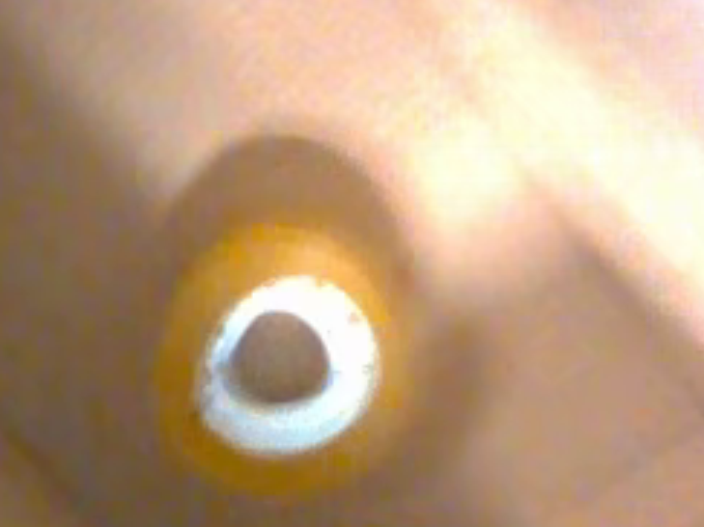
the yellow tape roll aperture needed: 58 millimeters
